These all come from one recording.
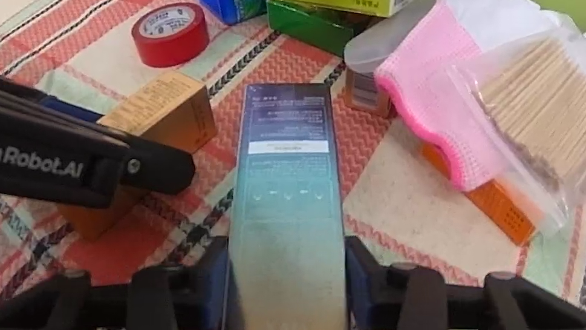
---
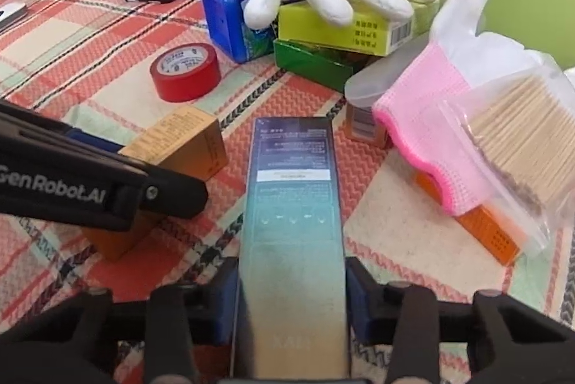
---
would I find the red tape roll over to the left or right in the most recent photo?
left

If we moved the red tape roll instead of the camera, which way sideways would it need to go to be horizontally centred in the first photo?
right

